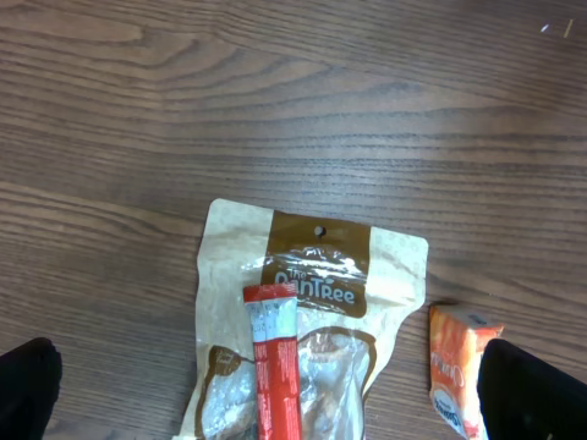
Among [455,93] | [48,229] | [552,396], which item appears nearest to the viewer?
[552,396]

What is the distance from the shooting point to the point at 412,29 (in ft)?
0.922

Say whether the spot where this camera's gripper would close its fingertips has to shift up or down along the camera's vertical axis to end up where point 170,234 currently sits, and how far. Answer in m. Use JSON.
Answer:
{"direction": "up", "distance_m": 0.024}

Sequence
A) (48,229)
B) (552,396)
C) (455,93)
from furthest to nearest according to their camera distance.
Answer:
(455,93) → (48,229) → (552,396)

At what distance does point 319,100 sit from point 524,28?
15.3 centimetres

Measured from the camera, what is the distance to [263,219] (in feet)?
0.898

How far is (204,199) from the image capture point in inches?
10.76

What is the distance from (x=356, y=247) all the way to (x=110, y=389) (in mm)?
203

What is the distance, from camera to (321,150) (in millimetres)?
279

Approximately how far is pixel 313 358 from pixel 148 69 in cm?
22.5

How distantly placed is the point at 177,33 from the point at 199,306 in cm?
18.7

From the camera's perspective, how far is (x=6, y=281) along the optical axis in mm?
264

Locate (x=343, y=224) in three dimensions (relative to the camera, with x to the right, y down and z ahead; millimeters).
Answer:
(34, 3, 281)

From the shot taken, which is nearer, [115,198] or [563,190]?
[115,198]

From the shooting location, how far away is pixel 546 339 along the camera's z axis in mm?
302

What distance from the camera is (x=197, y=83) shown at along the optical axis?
26.9 centimetres

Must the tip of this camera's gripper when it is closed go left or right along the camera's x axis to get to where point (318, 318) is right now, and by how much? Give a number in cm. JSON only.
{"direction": "right", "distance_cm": 2.3}

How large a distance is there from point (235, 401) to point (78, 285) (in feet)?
0.445

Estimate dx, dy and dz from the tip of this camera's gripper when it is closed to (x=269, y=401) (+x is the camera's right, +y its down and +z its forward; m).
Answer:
(-0.007, 0.080, 0.152)

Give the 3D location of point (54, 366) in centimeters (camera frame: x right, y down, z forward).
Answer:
(-5.7, 3.5, 8.9)

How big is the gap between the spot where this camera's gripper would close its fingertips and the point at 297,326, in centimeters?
16.5

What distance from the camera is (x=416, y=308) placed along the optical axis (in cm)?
27.7

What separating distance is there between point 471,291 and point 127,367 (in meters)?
0.253

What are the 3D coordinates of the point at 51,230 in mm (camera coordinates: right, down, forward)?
(-169, 7, 265)

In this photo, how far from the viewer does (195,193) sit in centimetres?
27.2

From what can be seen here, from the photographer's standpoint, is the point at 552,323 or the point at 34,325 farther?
the point at 552,323
